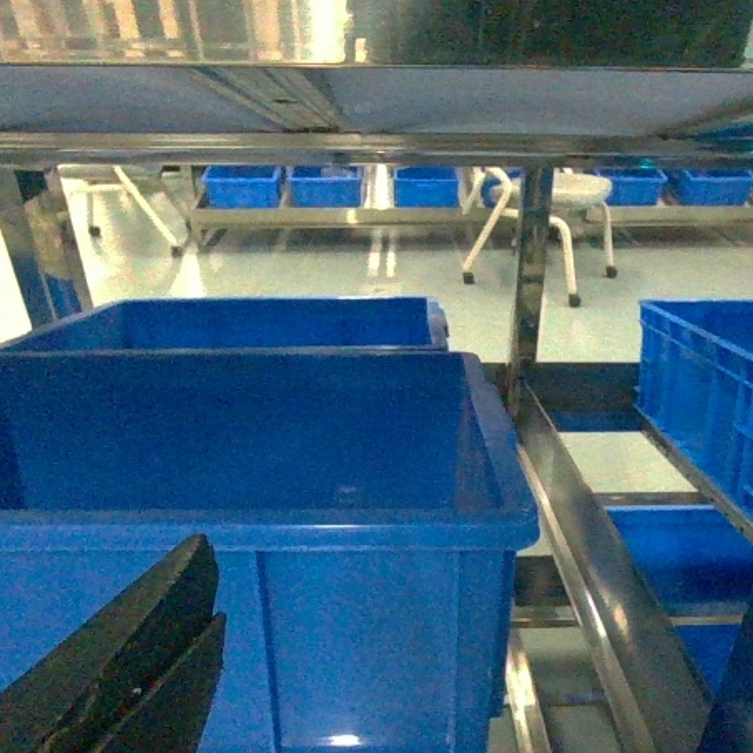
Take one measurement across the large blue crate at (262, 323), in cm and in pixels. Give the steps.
Physical size ≈ 48.4 cm
Edge pixels: (50, 325), (446, 322)
Size in pixels = sqrt((446 - 50)^2 + (325 - 322)^2) = 396 px
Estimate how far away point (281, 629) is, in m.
0.347
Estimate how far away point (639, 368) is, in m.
1.045
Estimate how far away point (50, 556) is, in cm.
32.6
